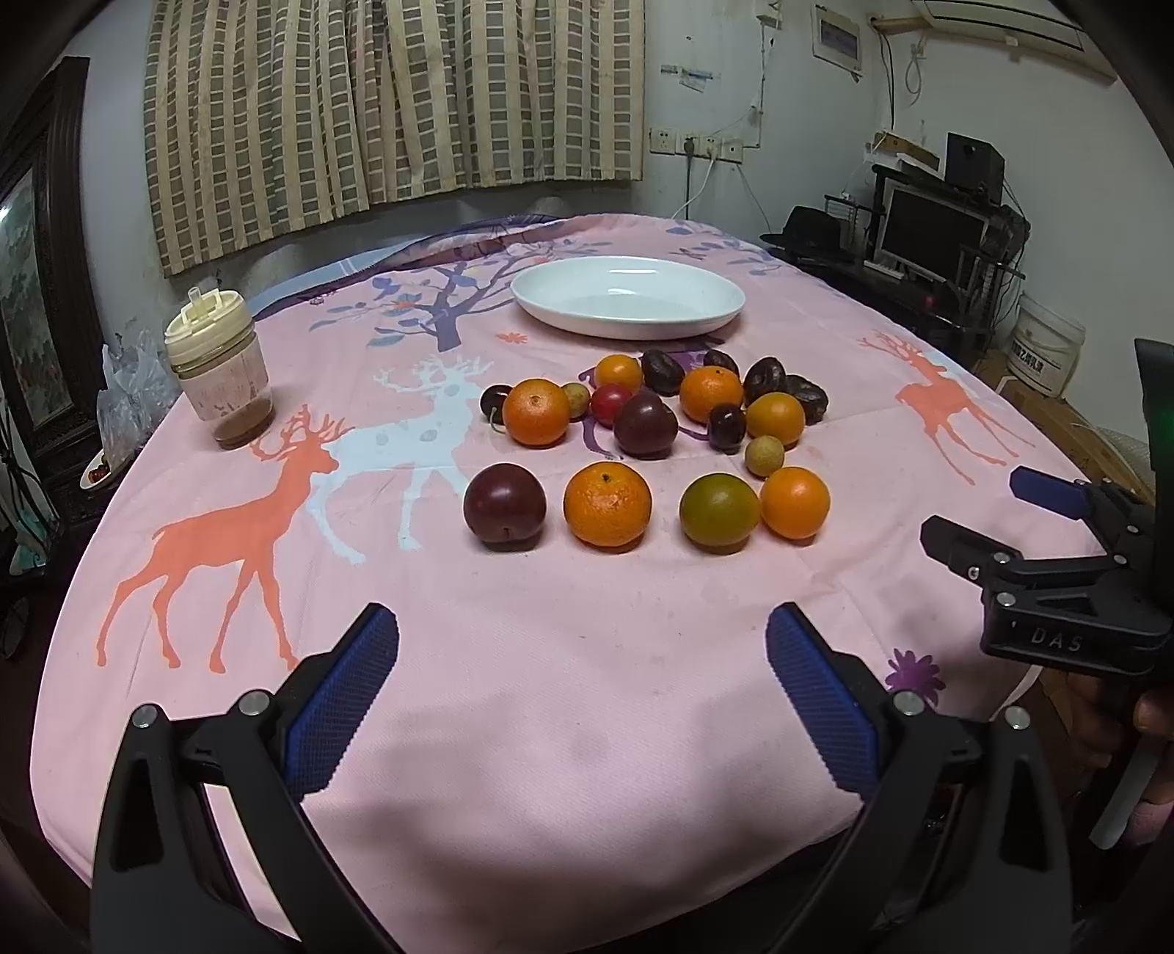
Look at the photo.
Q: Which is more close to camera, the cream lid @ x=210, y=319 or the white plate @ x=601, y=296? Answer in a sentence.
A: Depth-wise, of the cream lid @ x=210, y=319 and the white plate @ x=601, y=296, the nearer is the cream lid.
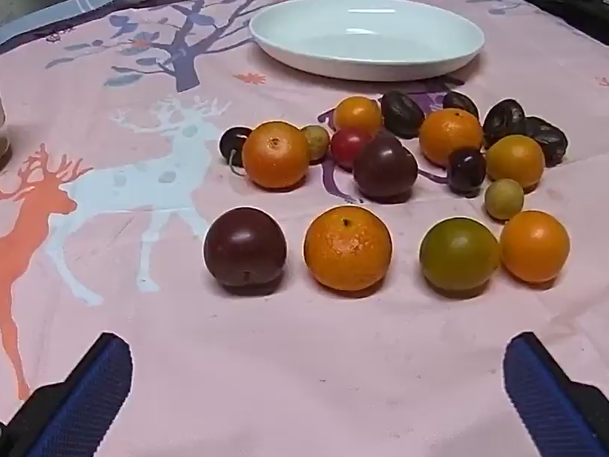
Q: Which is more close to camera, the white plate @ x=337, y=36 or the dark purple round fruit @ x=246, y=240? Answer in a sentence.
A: Depth-wise, of the white plate @ x=337, y=36 and the dark purple round fruit @ x=246, y=240, the nearer is the dark purple round fruit.
